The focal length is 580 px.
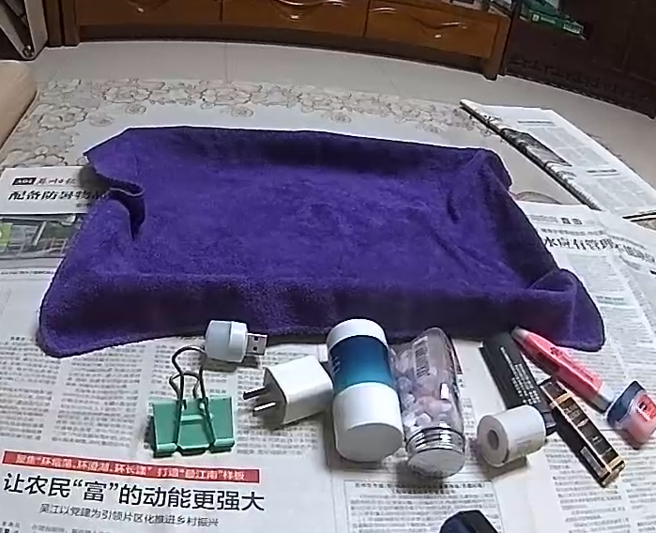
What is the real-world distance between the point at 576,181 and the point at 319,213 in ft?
1.141

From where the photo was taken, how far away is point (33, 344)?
0.313m

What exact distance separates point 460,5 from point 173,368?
228.5 centimetres

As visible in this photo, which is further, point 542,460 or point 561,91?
point 561,91

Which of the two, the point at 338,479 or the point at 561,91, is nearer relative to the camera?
the point at 338,479

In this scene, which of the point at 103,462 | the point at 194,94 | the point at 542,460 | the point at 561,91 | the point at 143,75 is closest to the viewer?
the point at 103,462

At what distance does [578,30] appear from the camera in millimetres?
2391

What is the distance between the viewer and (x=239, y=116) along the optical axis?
0.610 m

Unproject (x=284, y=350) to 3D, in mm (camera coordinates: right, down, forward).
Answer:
(-26, 51, 350)

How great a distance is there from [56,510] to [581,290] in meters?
0.381

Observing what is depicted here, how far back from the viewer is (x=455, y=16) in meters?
2.189

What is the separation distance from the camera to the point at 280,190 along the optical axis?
486 millimetres

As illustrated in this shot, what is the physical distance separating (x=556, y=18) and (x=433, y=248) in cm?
243.4

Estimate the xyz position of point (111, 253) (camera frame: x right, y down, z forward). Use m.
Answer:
(-0.135, -0.010, 0.345)

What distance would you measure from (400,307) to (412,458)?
106mm

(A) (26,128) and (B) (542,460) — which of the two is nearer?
(B) (542,460)

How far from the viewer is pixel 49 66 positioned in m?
1.801

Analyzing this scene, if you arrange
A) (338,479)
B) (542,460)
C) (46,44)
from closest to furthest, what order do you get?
(338,479), (542,460), (46,44)

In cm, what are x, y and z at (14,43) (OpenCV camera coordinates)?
(-110.5, -88.3, 181.7)

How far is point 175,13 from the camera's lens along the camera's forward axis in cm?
201.3

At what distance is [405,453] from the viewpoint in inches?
12.06

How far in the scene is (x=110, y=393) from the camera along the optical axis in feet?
0.978

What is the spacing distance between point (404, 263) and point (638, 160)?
6.863ft
